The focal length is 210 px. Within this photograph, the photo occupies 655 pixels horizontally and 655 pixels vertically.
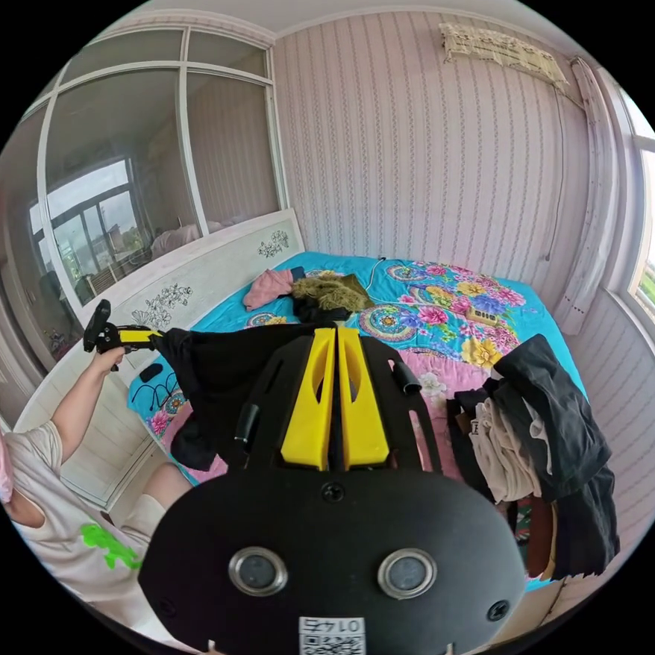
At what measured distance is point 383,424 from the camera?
0.216ft

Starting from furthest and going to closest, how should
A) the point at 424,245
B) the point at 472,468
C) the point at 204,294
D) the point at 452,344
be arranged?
the point at 424,245
the point at 204,294
the point at 452,344
the point at 472,468

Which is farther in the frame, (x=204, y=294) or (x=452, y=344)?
(x=204, y=294)

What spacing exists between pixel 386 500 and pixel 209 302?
1630 mm

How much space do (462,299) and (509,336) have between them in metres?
0.439

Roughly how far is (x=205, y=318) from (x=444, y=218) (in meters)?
2.122

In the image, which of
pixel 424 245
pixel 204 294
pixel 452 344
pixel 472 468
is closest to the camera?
pixel 472 468

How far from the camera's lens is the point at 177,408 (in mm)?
830

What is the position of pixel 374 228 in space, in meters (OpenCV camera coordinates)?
(0.460, -0.964, 1.886)

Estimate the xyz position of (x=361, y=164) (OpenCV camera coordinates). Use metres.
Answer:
(0.297, -1.452, 1.526)

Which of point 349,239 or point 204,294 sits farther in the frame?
point 349,239

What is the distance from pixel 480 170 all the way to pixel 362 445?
2.056 m

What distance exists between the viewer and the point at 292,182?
188.4cm

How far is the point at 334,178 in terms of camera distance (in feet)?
5.611

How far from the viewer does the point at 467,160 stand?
1.116m

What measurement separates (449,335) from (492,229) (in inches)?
47.11

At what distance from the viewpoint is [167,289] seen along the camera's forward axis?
3.615 ft

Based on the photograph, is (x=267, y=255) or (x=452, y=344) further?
(x=267, y=255)

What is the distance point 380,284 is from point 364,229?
748mm

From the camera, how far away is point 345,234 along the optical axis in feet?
6.731

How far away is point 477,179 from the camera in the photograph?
3.855 feet

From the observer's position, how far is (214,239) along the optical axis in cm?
134.8

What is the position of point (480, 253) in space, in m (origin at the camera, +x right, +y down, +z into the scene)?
(1.387, -0.678, 1.538)
